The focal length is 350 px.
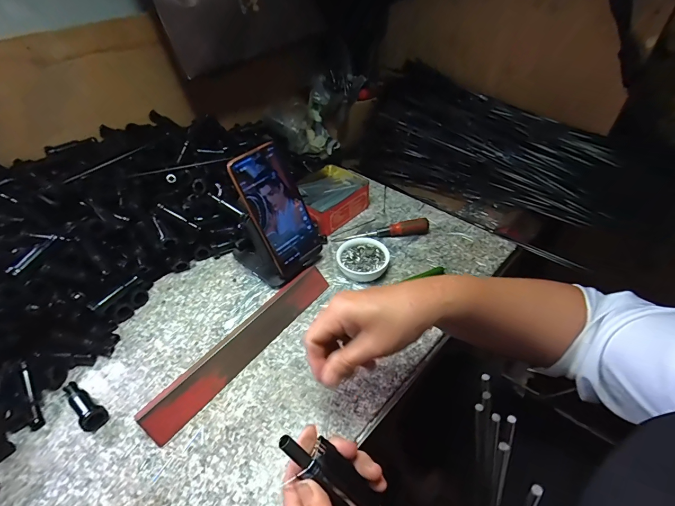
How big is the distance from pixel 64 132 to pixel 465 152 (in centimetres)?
68.0

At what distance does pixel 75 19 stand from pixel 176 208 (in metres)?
0.48

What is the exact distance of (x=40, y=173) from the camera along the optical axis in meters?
0.51

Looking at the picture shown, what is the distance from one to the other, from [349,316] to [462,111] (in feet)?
1.89

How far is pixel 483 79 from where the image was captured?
2.586ft

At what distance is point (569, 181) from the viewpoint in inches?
22.76

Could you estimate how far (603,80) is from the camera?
2.423 feet

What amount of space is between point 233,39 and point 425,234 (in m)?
0.46

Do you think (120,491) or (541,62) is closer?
(120,491)

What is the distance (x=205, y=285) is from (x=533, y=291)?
41.5 centimetres

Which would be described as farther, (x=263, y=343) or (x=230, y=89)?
(x=230, y=89)

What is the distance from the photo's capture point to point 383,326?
28.3 cm

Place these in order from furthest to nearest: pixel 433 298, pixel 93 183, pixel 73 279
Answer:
pixel 93 183
pixel 73 279
pixel 433 298

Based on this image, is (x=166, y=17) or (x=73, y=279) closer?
(x=73, y=279)

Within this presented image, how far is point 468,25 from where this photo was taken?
66.7cm

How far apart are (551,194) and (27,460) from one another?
0.75 meters

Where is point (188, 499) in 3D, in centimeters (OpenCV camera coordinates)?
(-13.3, 21.9, 30.9)

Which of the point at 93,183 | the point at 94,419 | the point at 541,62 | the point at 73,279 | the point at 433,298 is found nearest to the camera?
the point at 433,298

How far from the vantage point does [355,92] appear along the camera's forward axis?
2.541 ft

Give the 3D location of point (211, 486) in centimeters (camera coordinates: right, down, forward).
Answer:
(-11.4, 21.2, 31.6)

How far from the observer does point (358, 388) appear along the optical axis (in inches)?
14.87

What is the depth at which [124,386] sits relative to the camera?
0.39 meters

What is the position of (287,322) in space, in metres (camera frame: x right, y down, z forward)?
(-0.064, 0.089, 0.446)
